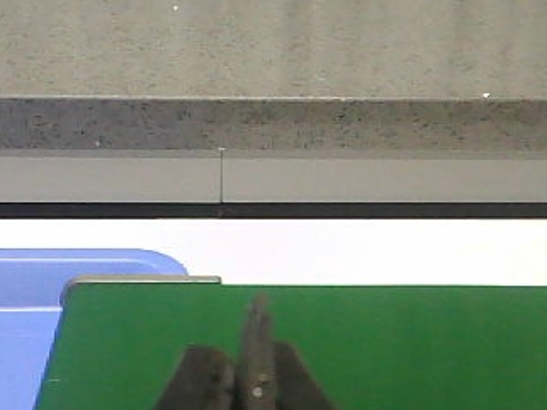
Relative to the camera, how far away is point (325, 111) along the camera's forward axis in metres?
0.56

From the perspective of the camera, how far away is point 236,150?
578mm

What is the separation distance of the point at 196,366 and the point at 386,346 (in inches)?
11.22

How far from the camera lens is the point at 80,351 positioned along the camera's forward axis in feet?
1.22

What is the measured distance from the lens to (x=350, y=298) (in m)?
0.41

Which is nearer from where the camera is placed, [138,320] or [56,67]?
[138,320]

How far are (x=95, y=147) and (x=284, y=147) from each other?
0.13 metres

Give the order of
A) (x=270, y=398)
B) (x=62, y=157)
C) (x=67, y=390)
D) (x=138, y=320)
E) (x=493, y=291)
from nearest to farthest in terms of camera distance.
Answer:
(x=270, y=398)
(x=67, y=390)
(x=138, y=320)
(x=493, y=291)
(x=62, y=157)

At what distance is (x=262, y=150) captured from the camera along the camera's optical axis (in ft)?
1.90

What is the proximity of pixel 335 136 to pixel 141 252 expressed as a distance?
16.2cm

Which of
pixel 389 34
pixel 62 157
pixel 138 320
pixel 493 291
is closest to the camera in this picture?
pixel 138 320

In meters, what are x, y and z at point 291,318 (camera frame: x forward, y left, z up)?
(0.397, -0.008, -0.054)

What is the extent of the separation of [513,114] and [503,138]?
0.062ft

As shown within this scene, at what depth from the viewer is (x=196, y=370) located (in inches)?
4.19

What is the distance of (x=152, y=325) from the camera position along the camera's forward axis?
38.9 cm

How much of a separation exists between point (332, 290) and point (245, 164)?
19.0 cm

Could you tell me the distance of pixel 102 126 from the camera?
22.07 inches

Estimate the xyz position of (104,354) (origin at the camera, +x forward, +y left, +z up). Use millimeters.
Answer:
(371, 76, -67)

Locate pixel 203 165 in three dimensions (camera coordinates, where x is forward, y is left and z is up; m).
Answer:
(0.585, 0.050, 0.028)

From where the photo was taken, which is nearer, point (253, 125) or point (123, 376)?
point (123, 376)

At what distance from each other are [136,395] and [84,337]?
0.05 meters

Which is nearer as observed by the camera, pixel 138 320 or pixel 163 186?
pixel 138 320

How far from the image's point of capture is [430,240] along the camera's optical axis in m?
0.59
